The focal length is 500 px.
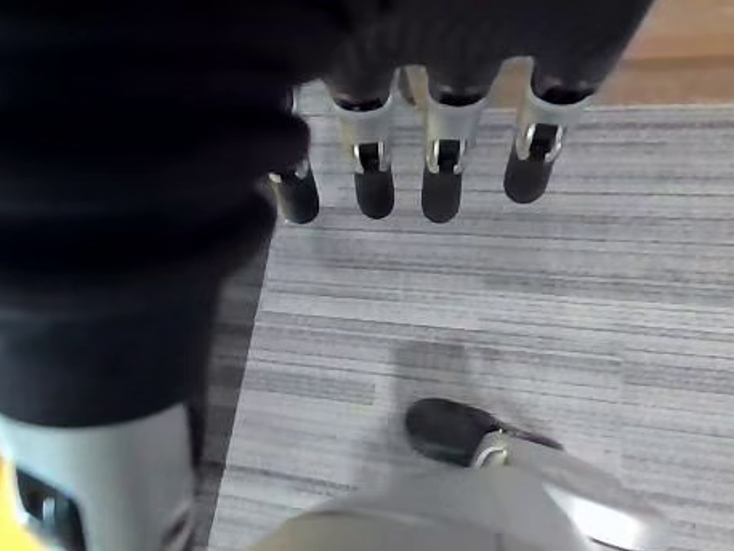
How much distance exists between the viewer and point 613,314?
57.3 centimetres

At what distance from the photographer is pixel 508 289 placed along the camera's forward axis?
0.612m

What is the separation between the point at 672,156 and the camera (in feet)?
1.999

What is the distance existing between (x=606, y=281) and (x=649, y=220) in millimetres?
87

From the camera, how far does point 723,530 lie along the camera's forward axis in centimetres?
48.3

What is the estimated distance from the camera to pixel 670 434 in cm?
52.0

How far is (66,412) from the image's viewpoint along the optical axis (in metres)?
0.051

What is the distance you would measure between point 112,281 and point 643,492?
1.959 ft

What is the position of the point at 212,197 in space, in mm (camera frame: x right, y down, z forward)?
(-16, -8, 52)

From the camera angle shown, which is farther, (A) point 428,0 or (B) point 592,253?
(B) point 592,253

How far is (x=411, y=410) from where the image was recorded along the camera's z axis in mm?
591

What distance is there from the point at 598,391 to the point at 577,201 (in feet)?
0.750

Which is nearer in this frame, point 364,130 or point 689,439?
point 364,130

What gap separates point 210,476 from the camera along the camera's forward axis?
0.640 metres

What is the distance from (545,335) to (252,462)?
39.3cm

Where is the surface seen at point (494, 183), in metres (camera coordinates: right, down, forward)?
(0.164, -0.118, 0.659)

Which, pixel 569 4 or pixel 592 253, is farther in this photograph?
pixel 592 253
